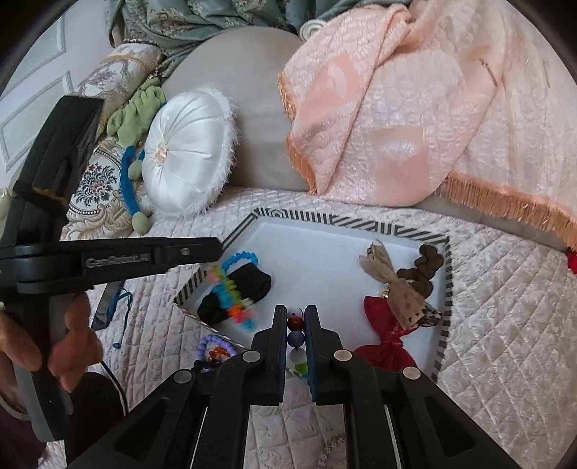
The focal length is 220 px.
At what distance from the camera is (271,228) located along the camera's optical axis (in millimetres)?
401

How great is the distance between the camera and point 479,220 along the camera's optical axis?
0.290 meters

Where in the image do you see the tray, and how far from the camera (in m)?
[447,289], 0.207 m

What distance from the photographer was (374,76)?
274mm

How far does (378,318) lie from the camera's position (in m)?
0.212

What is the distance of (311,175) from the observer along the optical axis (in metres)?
0.457

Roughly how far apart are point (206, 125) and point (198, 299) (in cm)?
38.9

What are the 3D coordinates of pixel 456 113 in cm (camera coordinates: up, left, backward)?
(20.9, -24.2, -20.5)

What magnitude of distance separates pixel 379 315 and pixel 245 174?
0.528 m

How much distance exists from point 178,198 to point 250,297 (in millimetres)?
363

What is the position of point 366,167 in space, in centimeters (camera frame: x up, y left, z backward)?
(16.1, -13.8, -36.6)

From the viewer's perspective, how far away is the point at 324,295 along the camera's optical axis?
27.4 cm

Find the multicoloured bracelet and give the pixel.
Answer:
(231,299)

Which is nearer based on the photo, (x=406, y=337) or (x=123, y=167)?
(x=406, y=337)

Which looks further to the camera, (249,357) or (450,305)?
(450,305)

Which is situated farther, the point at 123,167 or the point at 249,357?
the point at 123,167

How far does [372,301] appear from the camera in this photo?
8.82 inches

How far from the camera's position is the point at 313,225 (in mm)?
363

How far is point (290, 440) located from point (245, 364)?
0.542 feet
